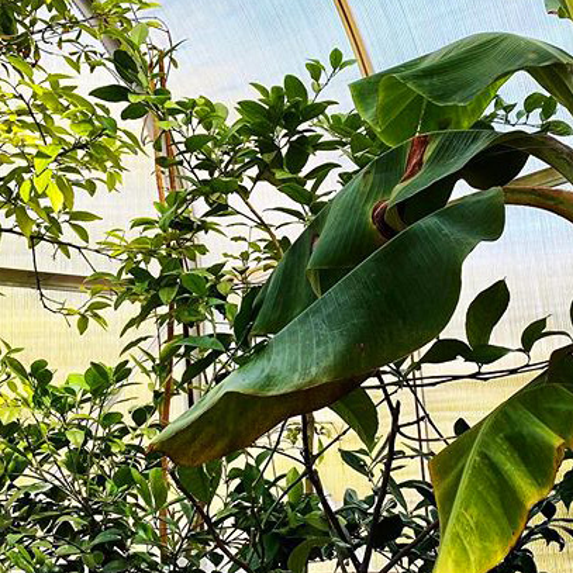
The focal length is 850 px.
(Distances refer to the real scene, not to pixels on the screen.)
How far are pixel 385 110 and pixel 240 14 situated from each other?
1645mm

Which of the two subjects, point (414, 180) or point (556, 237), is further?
point (556, 237)

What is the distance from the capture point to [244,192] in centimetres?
133

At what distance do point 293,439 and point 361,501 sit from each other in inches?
8.7

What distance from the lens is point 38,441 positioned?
1496mm

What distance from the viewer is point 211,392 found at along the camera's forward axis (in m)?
0.91

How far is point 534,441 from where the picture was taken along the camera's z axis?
2.59ft

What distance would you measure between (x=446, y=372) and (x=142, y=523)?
3.14 ft

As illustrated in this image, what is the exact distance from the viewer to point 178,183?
9.13ft

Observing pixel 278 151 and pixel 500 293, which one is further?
pixel 278 151

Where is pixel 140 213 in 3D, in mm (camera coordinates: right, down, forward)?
(-490, -242, 2931)

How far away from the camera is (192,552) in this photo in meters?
1.41

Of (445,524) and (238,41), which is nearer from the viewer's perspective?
(445,524)

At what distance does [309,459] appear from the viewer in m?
1.18

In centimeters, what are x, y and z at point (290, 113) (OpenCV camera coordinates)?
(1, -25, 129)

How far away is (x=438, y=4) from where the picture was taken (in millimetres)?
2215

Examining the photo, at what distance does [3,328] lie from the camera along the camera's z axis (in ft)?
8.54

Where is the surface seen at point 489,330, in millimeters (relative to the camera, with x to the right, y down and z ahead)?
(271, 58, 1120)

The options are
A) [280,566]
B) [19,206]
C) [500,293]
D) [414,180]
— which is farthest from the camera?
[19,206]

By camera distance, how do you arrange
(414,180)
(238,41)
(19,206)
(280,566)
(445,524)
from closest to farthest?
(445,524) → (414,180) → (280,566) → (19,206) → (238,41)

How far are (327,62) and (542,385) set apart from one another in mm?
1864

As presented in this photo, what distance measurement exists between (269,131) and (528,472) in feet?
2.33

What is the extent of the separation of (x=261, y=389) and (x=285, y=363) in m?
0.04
